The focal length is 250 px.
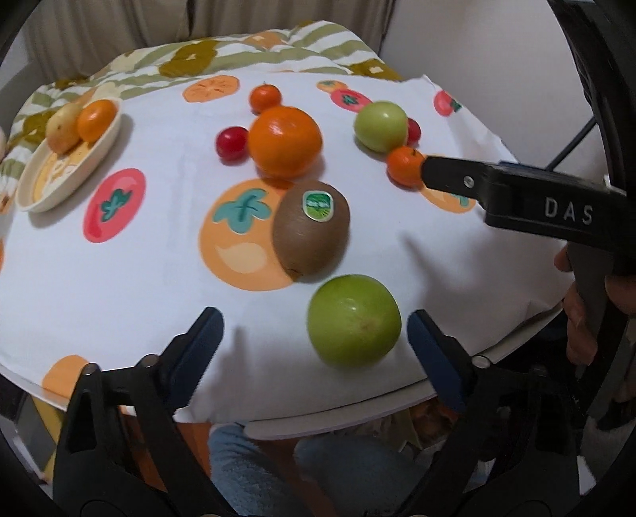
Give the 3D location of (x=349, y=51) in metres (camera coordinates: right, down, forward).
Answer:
(0.131, -0.759, 0.743)

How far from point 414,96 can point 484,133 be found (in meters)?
0.151

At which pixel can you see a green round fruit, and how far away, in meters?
(354, 320), 0.109 meters

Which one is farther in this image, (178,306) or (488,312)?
(488,312)

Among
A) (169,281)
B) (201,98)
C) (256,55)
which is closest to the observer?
(169,281)

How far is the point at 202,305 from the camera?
14.2 centimetres

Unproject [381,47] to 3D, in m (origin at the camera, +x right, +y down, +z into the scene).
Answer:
(0.369, -1.117, 1.024)

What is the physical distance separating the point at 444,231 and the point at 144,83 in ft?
3.236

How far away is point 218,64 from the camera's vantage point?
23.75 inches

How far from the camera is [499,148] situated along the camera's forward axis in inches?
7.67

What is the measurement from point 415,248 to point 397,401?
0.382 ft

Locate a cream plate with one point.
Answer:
(36, 191)

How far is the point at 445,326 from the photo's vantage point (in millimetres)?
155

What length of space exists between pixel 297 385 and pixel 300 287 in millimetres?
63

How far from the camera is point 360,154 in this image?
228mm

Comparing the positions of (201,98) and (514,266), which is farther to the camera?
(201,98)

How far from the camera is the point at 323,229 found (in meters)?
0.142

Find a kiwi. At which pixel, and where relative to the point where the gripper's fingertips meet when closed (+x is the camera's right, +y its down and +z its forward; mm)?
(312, 231), offset (-2, -42, 10)

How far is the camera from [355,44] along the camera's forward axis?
2.422 feet

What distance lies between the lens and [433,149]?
0.255 metres
